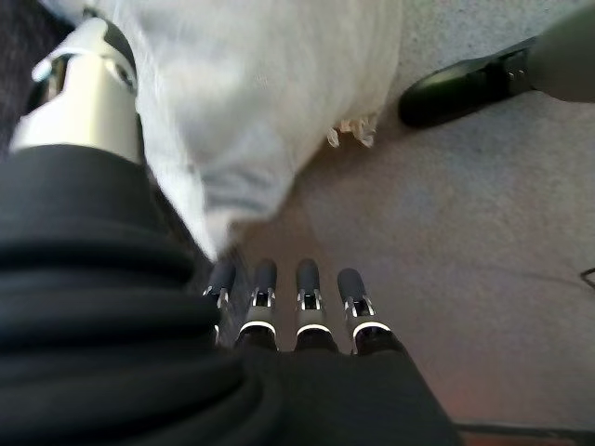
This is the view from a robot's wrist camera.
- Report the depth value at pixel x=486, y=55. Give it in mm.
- Its depth is about 388 millimeters.
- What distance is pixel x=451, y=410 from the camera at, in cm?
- Maybe 65.6 centimeters.
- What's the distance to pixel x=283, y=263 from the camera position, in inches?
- I'd say 25.8 inches.
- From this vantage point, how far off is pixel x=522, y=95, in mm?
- 392 millimeters or so.
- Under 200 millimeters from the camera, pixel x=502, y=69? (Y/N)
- N.
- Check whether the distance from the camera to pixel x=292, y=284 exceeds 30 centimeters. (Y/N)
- Y.
